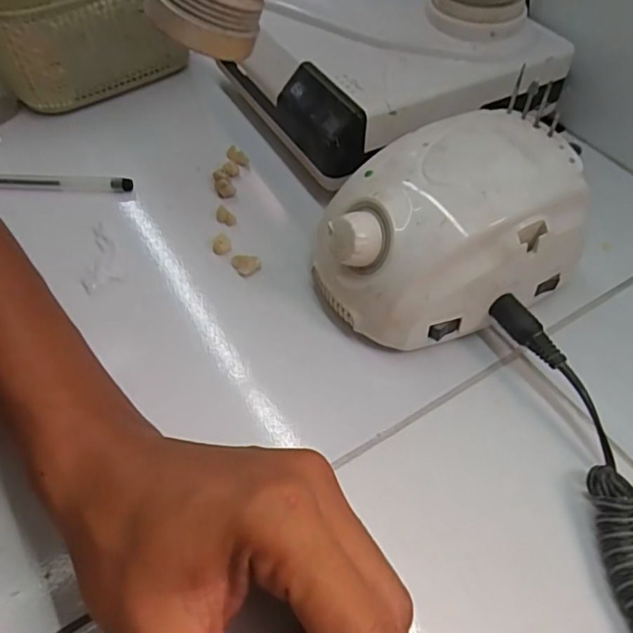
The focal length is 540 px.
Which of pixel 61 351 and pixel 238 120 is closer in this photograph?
pixel 61 351

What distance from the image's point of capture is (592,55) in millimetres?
421

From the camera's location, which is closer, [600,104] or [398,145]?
[398,145]

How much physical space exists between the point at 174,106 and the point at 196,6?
0.20m

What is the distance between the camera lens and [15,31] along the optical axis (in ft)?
1.27

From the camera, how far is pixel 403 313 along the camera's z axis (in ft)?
0.93

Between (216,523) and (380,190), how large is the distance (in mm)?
187

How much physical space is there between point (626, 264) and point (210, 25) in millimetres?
297

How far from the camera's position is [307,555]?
164 millimetres

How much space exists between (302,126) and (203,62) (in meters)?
0.18

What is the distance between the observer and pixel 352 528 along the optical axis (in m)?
0.19

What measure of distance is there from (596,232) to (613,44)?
0.551 ft

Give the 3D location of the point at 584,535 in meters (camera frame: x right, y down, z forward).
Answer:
(0.124, 0.101, 0.250)

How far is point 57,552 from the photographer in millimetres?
241

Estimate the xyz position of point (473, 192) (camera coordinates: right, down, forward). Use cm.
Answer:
(7.8, -6.2, 27.0)

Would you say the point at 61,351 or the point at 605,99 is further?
the point at 605,99

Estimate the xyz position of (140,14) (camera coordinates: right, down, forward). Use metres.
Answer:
(-0.139, -0.238, 0.427)

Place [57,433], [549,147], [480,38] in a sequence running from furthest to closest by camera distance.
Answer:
[480,38], [549,147], [57,433]

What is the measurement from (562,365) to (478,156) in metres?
0.12

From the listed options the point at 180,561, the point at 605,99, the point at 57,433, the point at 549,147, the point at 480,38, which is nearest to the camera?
the point at 180,561

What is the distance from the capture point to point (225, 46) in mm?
303

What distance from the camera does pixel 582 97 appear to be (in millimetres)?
431

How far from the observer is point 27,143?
46.1 cm
